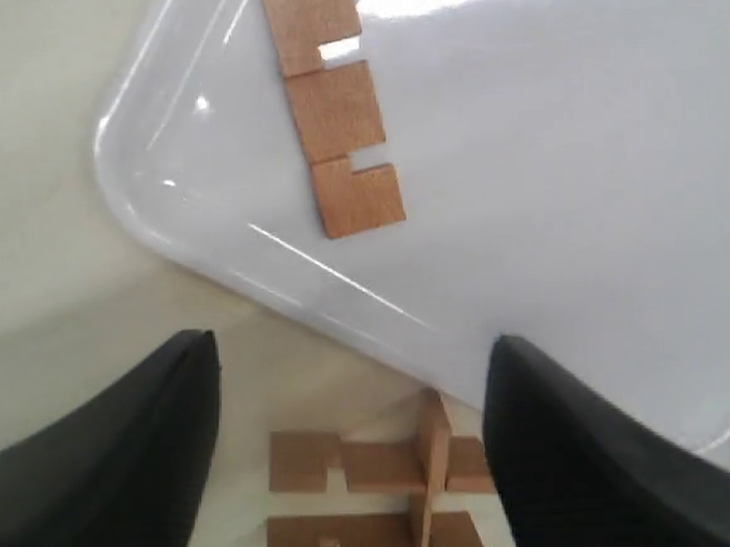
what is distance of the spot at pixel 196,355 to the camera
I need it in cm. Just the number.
10.4
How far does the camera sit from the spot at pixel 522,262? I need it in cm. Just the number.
21.3
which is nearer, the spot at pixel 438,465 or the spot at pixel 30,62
spot at pixel 30,62
